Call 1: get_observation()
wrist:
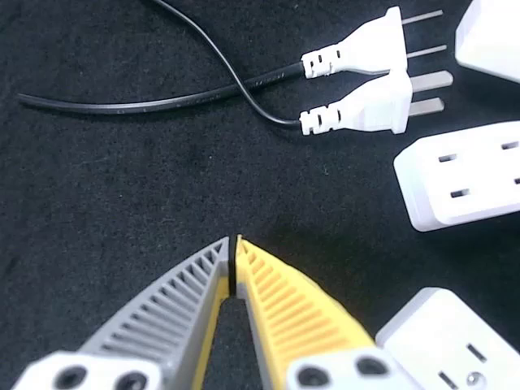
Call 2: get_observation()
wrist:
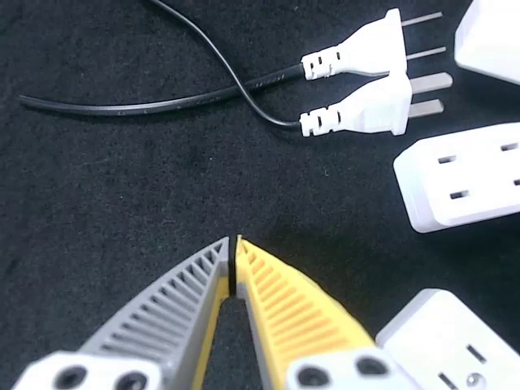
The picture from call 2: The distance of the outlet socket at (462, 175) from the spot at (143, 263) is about 12cm.
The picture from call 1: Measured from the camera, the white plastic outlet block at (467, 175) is 12cm away.
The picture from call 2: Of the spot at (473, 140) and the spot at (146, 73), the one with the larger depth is the spot at (146, 73).
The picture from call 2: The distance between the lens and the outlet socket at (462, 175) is 12cm.
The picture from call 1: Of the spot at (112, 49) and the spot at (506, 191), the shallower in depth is the spot at (506, 191).
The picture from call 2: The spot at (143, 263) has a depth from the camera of 15cm.
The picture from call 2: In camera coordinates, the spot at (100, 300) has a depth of 15cm.
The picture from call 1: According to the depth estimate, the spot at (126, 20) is 17cm from the camera.
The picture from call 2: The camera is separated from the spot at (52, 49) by 17cm.
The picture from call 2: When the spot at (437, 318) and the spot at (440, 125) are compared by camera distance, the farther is the spot at (440, 125).
